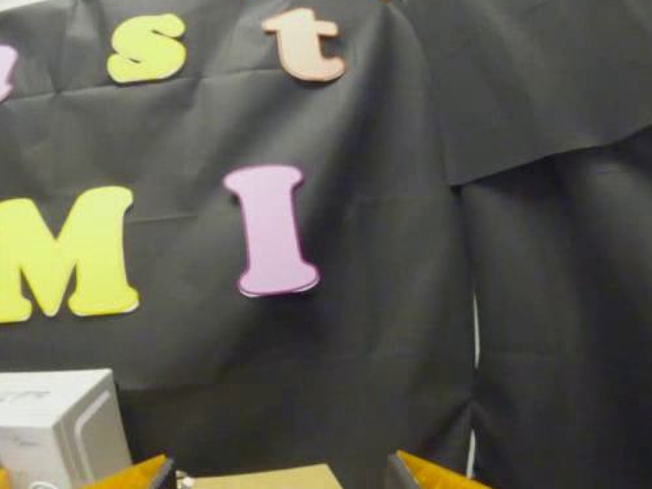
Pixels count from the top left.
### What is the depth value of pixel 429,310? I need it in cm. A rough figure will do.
Roughly 87 centimeters from the viewpoint.

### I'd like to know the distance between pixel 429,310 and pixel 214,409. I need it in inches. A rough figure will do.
It comes to 20 inches.

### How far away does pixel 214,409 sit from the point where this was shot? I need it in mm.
The camera is 745 millimeters from pixel 214,409.

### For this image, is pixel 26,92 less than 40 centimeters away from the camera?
No.

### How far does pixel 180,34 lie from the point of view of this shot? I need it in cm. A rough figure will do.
Depth: 90 centimeters.

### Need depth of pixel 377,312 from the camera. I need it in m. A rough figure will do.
0.87 meters.

